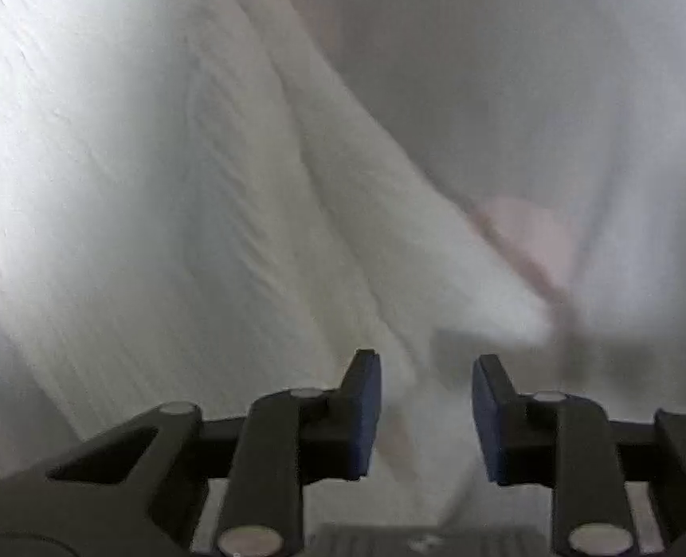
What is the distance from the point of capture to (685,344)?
16.8 cm

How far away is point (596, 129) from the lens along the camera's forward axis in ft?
0.601

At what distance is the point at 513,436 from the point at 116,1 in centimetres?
28.7

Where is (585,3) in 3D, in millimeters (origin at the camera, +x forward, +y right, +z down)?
(185, 86, -99)

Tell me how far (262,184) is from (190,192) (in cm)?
3.9

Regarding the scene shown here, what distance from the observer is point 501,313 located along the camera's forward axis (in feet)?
0.632

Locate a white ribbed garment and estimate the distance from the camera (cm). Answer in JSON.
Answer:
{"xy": [103, 131], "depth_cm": 27.1}

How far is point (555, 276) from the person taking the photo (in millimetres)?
188

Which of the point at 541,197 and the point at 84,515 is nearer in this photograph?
the point at 84,515

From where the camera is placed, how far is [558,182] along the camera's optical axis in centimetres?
18.8

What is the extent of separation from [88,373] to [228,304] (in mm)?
97

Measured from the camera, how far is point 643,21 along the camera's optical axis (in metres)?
0.176

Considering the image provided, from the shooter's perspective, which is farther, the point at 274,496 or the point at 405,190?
the point at 405,190

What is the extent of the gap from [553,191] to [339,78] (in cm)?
9.4

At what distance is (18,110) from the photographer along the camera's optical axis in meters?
0.300

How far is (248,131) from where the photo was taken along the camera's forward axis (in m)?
0.228

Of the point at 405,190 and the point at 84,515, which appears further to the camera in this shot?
the point at 405,190

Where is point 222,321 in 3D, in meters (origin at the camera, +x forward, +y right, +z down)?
(0.237, -0.049, 0.018)
